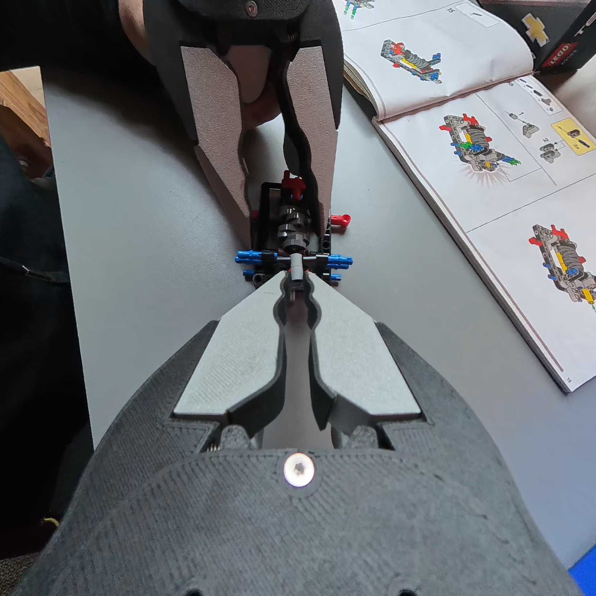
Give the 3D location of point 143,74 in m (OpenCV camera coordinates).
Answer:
(-0.139, -0.201, 0.225)

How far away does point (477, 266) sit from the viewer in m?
0.200

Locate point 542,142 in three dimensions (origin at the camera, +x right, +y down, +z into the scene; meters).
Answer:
(0.233, -0.148, 0.238)

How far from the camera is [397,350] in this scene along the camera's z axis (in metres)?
0.084

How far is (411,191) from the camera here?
0.221 m

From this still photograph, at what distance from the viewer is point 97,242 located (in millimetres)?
189

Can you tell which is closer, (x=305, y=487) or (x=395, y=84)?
(x=305, y=487)

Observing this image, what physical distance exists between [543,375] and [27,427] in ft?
1.270

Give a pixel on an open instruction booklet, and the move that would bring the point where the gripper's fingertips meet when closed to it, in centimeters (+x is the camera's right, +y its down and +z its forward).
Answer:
[483, 167], offset (16.8, -10.4, 7.3)

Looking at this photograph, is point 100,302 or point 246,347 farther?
point 100,302

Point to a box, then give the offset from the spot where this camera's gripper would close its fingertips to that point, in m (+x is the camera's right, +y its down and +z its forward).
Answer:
[567,38], offset (0.259, -0.235, 0.087)

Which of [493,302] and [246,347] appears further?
[493,302]

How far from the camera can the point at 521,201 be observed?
21.9 cm

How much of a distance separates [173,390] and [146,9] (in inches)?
6.41

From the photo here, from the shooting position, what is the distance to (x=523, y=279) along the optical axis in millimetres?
197

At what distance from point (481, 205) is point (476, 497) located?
0.237 meters

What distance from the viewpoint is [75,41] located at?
21.1 cm

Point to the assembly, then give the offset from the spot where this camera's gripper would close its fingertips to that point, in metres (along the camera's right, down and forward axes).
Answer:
(291,233), offset (-0.004, -0.029, 0.015)

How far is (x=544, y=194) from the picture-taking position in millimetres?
222

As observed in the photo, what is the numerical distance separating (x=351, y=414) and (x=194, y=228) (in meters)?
0.184
